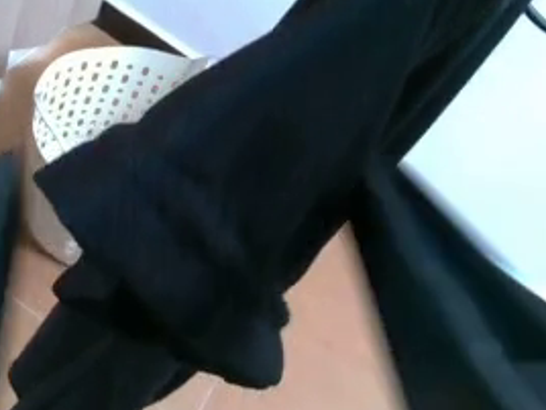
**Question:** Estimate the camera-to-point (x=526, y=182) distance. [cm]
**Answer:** 164 centimeters

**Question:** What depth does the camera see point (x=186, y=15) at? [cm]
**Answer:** 174 centimeters

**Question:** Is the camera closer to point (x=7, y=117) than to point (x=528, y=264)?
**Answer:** yes

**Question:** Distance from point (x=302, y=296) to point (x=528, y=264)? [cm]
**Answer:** 57 centimeters

